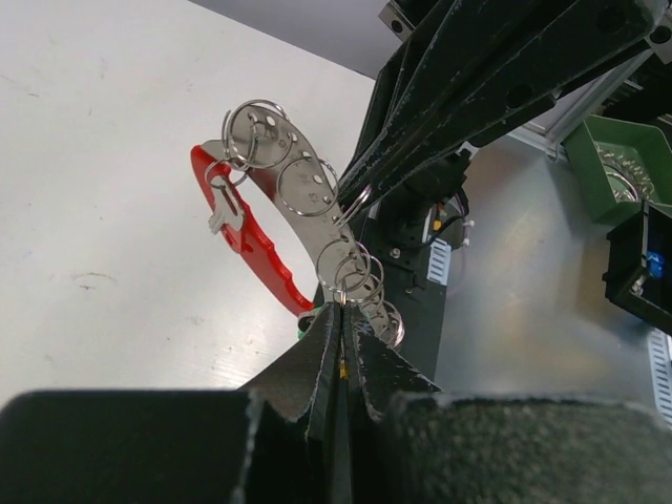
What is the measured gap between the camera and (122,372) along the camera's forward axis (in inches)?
17.71

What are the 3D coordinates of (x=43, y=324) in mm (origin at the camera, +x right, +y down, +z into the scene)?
(-286, 72, 451)

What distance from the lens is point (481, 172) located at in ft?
2.39

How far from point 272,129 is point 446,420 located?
0.14 meters

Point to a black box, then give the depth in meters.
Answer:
[660,268], 0.717 meters

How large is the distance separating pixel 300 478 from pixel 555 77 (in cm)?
14.2

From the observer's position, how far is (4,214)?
492 mm

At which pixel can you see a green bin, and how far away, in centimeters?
(638, 153), 85.0 centimeters

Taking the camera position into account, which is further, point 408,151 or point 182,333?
point 182,333

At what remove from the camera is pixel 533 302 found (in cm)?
63.3

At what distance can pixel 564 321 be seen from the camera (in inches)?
24.86

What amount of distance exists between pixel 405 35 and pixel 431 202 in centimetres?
40.6

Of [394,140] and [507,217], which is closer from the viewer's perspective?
[394,140]

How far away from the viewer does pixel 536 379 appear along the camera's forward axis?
1.888ft

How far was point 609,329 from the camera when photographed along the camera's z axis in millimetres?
650

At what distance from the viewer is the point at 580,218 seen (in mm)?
743

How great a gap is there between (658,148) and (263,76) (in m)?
0.73

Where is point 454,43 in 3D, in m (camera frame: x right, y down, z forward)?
(0.039, -0.068, 0.148)

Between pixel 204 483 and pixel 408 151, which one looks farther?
pixel 408 151
